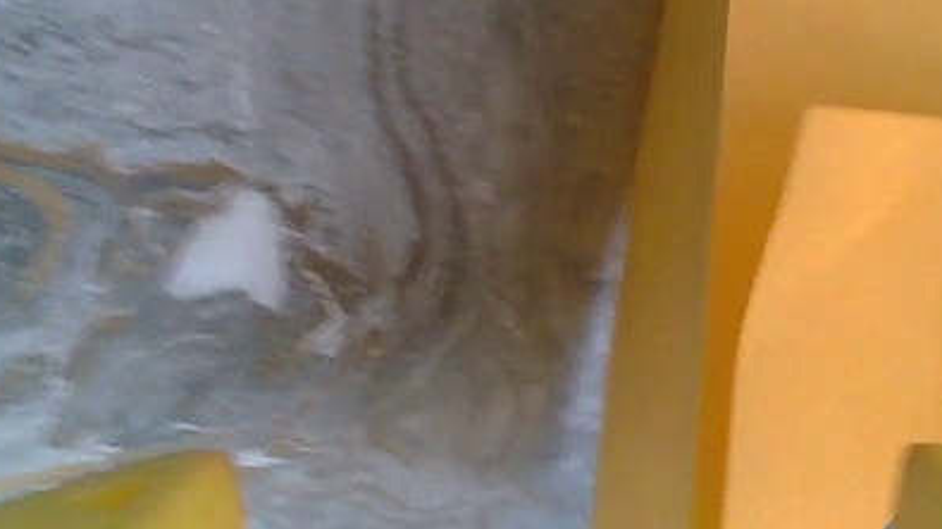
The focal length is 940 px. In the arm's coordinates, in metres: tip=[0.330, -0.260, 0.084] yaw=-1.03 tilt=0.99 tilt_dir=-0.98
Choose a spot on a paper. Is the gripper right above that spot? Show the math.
Paper: at (938, 89)
Spot straight below the gripper: (151, 298)
Offset right in the picture ≈ 0.099 m
Offset up in the picture ≈ 0.016 m
Picture right, in the arm's axes = (cos(yaw), sin(yaw)) = (cos(-1.03), sin(-1.03)) = (0.515, -0.857)
Picture up, in the arm's axes = (-sin(yaw), cos(yaw)) = (0.857, 0.515)
Move = offset right × picture right + offset up × picture up = 0.099 × (0.515, -0.857) + 0.016 × (0.857, 0.515) = (0.065, -0.077) m
New position = tip + move = (0.330, -0.260) + (0.065, -0.077) = (0.395, -0.337) m
Distance to move = √(0.065² + (-0.077)²) = 0.101 m
Lined up (within 0.02 m)? 0.101 ≥ 0.02, so no
